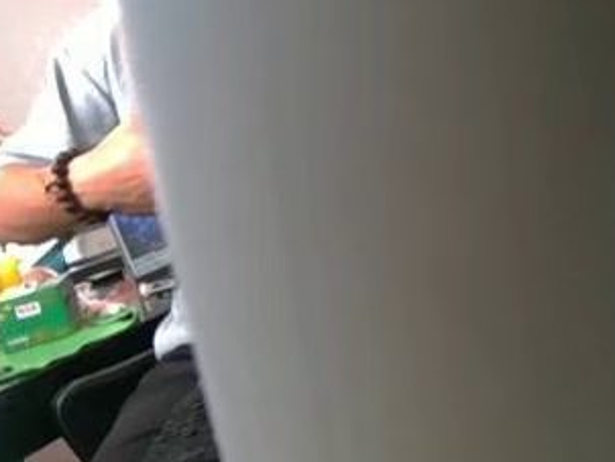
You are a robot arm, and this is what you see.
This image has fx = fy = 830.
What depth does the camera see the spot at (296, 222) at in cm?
5.3

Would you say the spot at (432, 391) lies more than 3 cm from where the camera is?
Yes

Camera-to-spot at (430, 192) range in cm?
4.8

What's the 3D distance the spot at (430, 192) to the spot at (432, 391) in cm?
1.4

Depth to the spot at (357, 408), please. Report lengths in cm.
5.6

